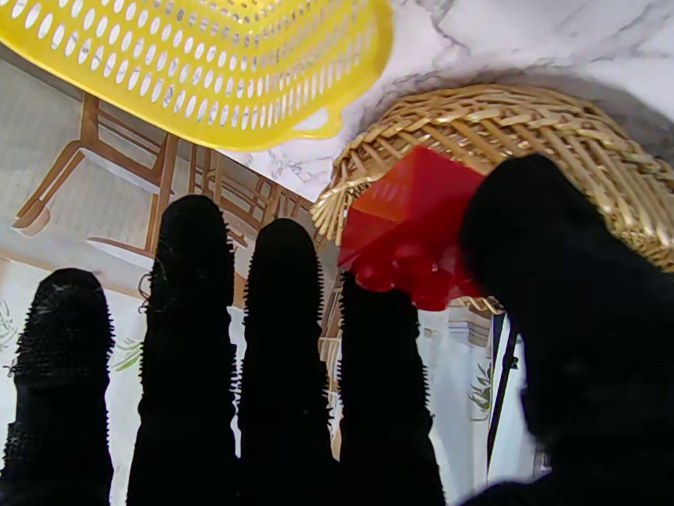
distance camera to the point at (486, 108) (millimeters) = 238
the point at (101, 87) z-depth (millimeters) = 224
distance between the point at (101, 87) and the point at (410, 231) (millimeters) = 212
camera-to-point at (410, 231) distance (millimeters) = 93
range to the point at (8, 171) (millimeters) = 500
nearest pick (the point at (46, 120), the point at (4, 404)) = point at (4, 404)
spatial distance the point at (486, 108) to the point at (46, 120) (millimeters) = 566
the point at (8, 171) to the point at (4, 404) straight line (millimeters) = 289
